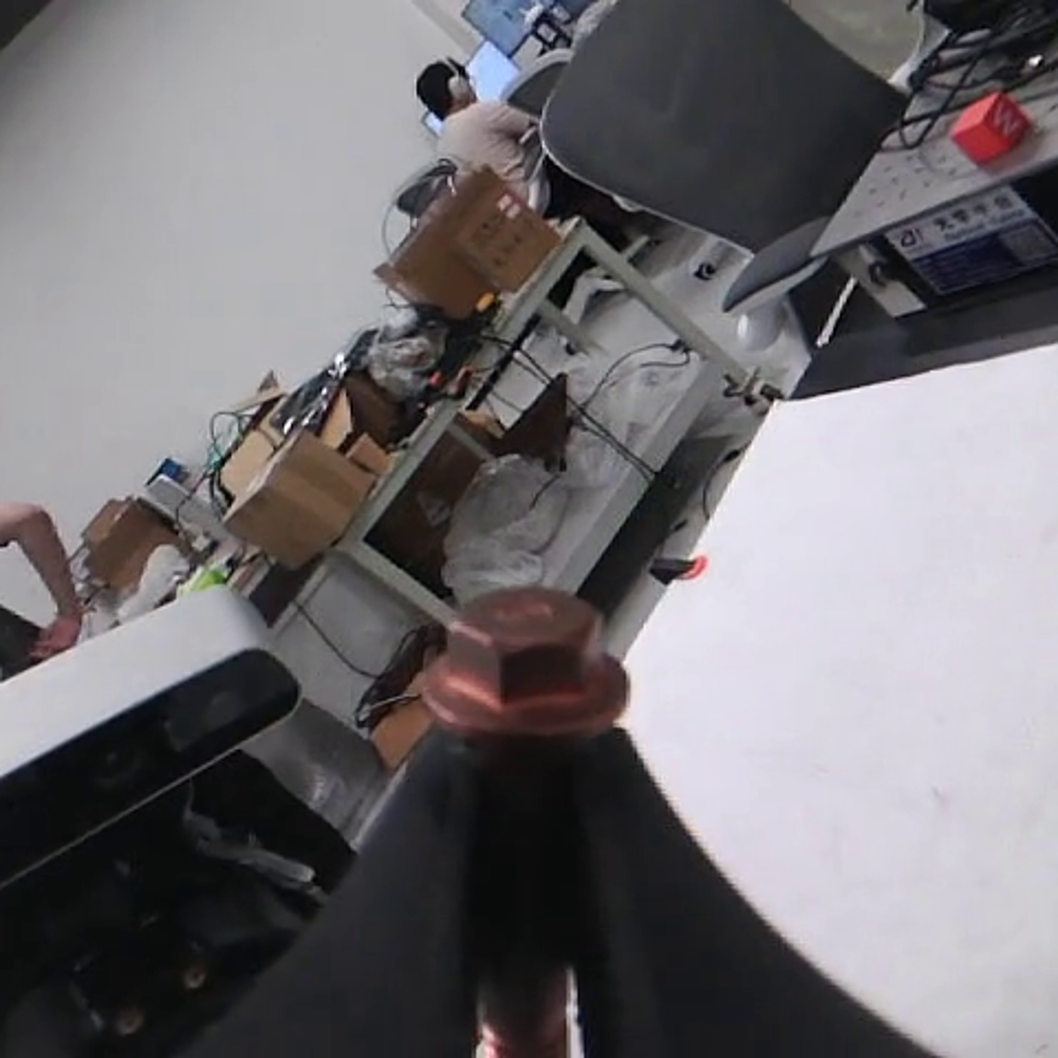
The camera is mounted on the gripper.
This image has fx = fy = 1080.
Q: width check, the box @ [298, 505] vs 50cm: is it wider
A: No.
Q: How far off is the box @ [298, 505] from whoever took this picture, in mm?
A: 2125mm.
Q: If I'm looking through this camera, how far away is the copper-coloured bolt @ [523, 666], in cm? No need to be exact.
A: 10cm.
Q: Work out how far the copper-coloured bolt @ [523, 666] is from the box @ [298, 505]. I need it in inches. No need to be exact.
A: 82in.
